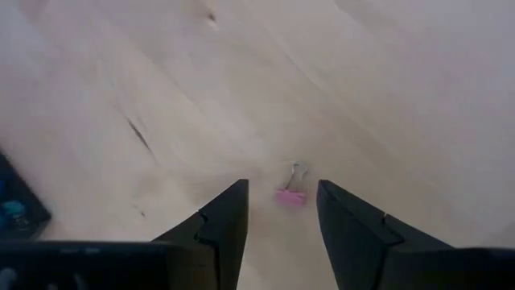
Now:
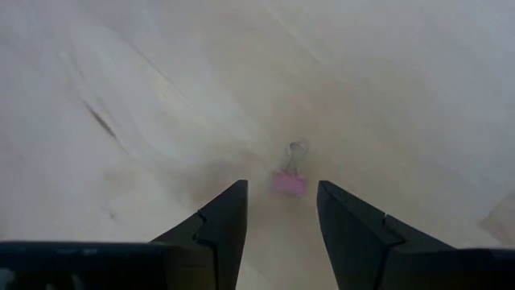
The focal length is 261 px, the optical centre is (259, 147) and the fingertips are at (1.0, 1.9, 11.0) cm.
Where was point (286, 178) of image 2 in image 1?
[288, 194]
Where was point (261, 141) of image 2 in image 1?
[268, 158]
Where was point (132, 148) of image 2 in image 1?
[161, 157]
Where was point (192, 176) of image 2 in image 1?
[209, 184]
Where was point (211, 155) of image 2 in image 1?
[225, 167]
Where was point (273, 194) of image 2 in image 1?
[277, 207]
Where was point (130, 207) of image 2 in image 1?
[157, 208]
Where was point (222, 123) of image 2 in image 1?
[236, 141]
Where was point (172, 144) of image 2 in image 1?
[194, 156]
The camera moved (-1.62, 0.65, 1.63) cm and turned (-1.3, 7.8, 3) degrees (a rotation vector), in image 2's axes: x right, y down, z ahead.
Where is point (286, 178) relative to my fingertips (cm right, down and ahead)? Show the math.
In image 1: (288, 194)
Lens distortion: small
Without the rotation = (288, 194) rotated by (1.3, -7.8, -3) degrees = (255, 187)
Parallax in x = 255 − 286 = -31 px
Pixels from centre = 255 − 259 = -4 px
Depth = (focal length × move right − pixels from centre × move ahead) ÷ parallax = (261 × (-1.62) − (-4) × 1.63) ÷ (-31) = (-422.82 − (-6.52)) ÷ (-31) = -416.3 ÷ (-31) = 13.4 cm
Right of the camera = (x − centre x) × depth ÷ focal length = (286 − 259) × 13.4 ÷ 261 = 1.4 cm
Down from the camera = (y − centre y) × depth ÷ focal length = (178 − 147) × 13.4 ÷ 261 = 1.6 cm
From the fingertips = (right, down, depth) − fingertips = (1.4, 1.6, 13.4) − (1.0, 1.9, 11.0) = (0.4, -0.3, 2.4) cm
Would the fingertips close on that exact spot? no
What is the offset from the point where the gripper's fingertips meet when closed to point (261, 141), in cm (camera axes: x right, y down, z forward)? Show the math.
In image 1: (268, 158)
Lens distortion: small
Without the rotation = (268, 158) rotated by (1.3, -7.8, -3) degrees = (233, 153)
Parallax in x = 233 − 261 = -28 px
Pixels from centre = 233 − 259 = -26 px
Depth = (focal length × move right − pixels from centre × move ahead) ÷ parallax = (261 × (-1.62) − (-26) × 1.63) ÷ (-28) = (-422.82 − (-42.38)) ÷ (-28) = -380.44 ÷ (-28) = 13.6 cm
Right of the camera = (x − centre x) × depth ÷ focal length = (261 − 259) × 13.6 ÷ 261 = 0.1 cm
Down from the camera = (y − centre y) × depth ÷ focal length = (141 − 147) × 13.6 ÷ 261 = -0.3 cm
From the fingertips = (right, down, depth) − fingertips = (0.1, -0.3, 13.6) − (1.0, 1.9, 11.0) = (-0.9, -2.2, 2.6) cm
Would the fingertips close on that exact spot? no
